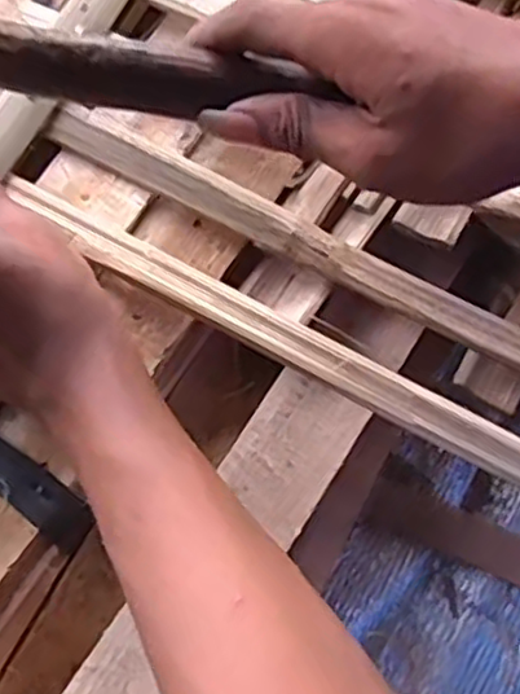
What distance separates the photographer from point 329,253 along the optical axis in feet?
1.293

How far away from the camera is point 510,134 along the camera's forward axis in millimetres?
263

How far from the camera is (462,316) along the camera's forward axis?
1.299ft

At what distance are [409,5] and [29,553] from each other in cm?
27.0

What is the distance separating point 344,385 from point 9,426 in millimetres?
154

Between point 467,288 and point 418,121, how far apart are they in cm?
21.8

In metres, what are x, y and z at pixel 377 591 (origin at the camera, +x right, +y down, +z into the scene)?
(0.067, 0.143, 0.479)

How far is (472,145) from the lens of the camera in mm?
266

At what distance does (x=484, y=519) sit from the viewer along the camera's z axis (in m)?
0.494

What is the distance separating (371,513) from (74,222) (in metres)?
0.251

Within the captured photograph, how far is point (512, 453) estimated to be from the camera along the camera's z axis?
0.369 metres

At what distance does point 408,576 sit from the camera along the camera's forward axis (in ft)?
1.591

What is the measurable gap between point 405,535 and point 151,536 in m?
0.258

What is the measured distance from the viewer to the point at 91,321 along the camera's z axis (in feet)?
1.069

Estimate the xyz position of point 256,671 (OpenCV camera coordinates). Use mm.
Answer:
(-1, 94, 236)

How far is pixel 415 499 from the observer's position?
50.0 cm

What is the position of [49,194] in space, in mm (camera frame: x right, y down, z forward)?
(-100, -72, 385)
